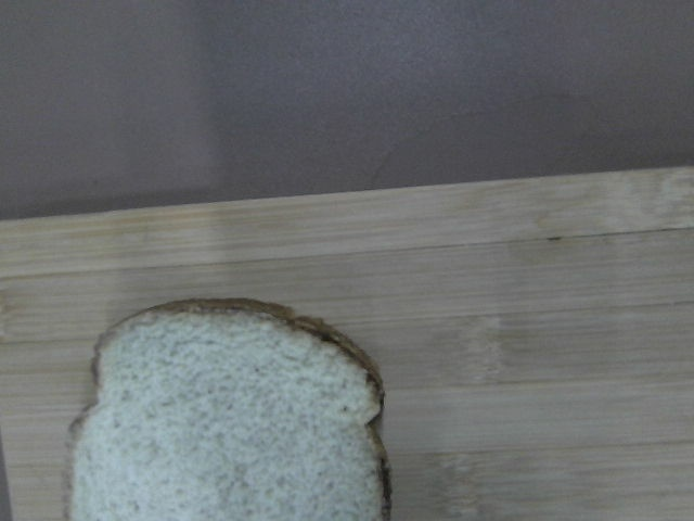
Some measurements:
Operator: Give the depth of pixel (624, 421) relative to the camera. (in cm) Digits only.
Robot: 16.1
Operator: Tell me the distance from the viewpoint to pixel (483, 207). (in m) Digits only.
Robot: 0.158
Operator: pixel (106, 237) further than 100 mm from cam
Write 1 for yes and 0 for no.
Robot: 1
